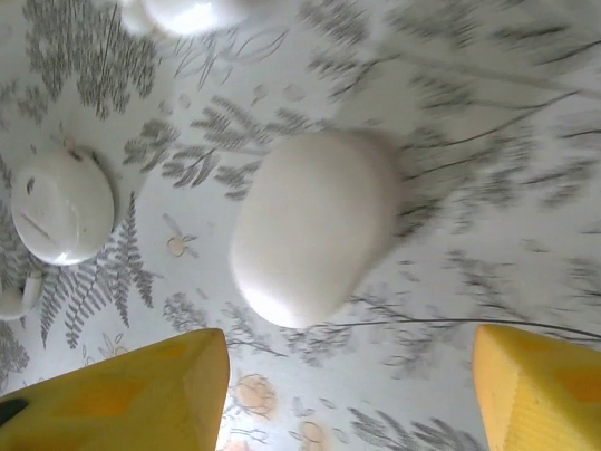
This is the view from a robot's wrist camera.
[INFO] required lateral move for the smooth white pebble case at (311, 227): Left
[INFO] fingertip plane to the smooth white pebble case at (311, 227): 3.2 cm
